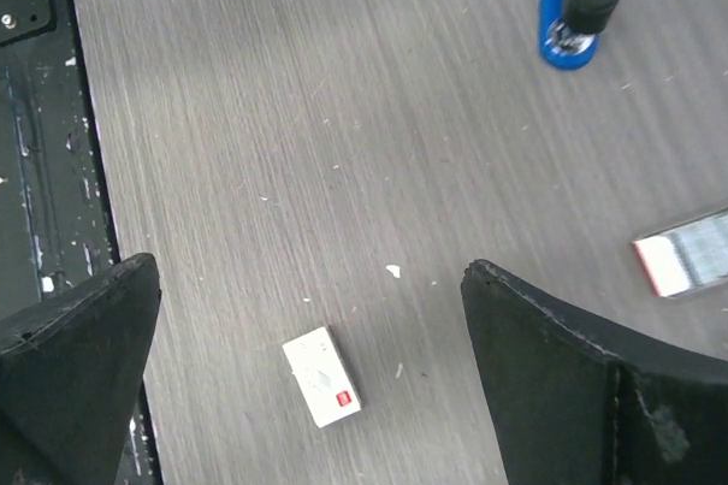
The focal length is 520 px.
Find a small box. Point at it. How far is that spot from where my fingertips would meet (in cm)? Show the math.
Where the fingertips would meet: pixel (309, 270), depth ≈ 14.9 cm
Small box: pixel (313, 358), depth ≈ 33.4 cm
Forward = object depth − fingertip depth = 33.4 − 14.9 = 18.5 cm
Right of the fingertips ≈ -0.1 cm
Down from the fingertips ≈ 7.8 cm
Distance = √(forward² + right² + down²) = √(18.5² + (-0.1)² + 7.8²) = 20.1 cm
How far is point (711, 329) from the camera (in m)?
0.312
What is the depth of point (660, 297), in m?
0.320
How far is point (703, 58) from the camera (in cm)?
33.9
